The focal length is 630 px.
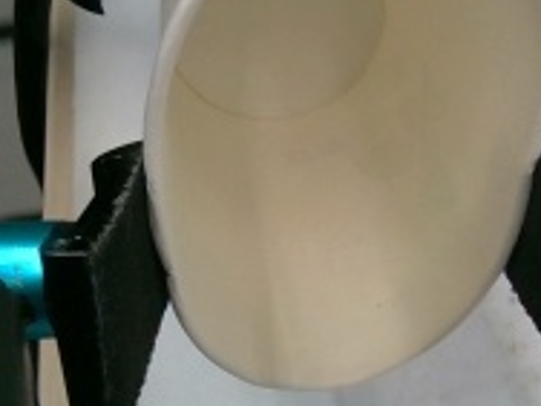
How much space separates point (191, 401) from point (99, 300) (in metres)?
0.141

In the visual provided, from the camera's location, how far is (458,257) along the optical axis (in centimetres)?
10.5

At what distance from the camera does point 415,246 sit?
0.111 metres

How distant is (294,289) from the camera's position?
4.28 inches

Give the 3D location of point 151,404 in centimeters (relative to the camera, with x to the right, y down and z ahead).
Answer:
(-3.9, 6.6, 20.3)

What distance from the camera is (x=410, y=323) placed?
0.344 feet

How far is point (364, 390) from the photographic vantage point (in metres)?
0.199

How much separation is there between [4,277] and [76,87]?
0.840ft

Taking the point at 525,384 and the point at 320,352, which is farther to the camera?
the point at 525,384

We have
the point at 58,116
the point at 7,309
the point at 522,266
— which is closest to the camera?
the point at 7,309

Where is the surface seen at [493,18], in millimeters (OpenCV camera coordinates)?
(34, -28, 94)

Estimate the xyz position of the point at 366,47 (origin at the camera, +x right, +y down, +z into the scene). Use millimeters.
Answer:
(20, -32, 131)

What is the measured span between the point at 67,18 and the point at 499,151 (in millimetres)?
308

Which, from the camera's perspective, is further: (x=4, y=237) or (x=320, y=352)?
(x=320, y=352)

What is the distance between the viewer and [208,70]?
0.441 feet

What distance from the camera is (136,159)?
0.089 metres

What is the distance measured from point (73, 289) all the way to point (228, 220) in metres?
0.045

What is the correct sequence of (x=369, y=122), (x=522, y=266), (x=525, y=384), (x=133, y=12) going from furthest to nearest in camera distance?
1. (x=133, y=12)
2. (x=525, y=384)
3. (x=369, y=122)
4. (x=522, y=266)

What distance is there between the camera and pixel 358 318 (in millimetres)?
107

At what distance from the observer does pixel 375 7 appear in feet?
0.402

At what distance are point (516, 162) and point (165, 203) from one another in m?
0.054

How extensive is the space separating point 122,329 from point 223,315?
2.2cm

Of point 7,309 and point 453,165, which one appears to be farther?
point 453,165
